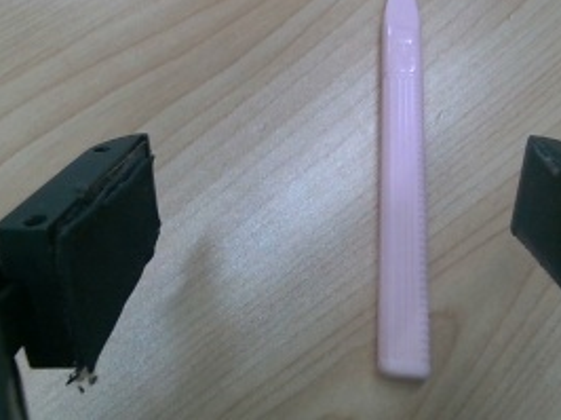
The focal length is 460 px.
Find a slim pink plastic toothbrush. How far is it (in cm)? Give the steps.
Location: (403, 188)
Endpoints: (380, 146), (422, 146)
Apparent span = 422 − 380 = 42 px
Actual span ≈ 1.2 cm
Distance = focal length × actual span / apparent span = 460 × 1.2 / 42 = 13.1 cm
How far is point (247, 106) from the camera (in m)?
0.145
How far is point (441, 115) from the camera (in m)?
0.145
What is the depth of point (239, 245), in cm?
12.7
